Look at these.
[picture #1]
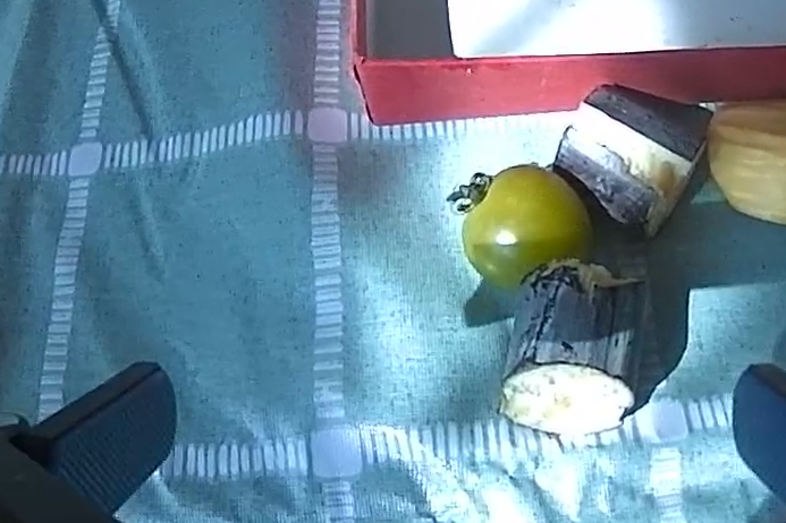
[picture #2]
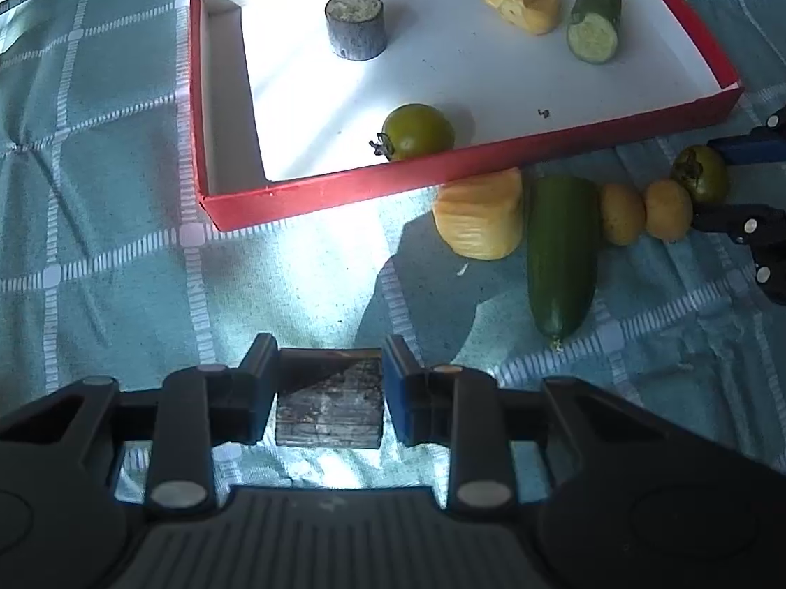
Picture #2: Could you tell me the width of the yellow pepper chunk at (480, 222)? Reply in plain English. Somewhere near 3.9 centimetres.
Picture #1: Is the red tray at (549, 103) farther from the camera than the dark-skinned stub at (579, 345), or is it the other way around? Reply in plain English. That would be the red tray.
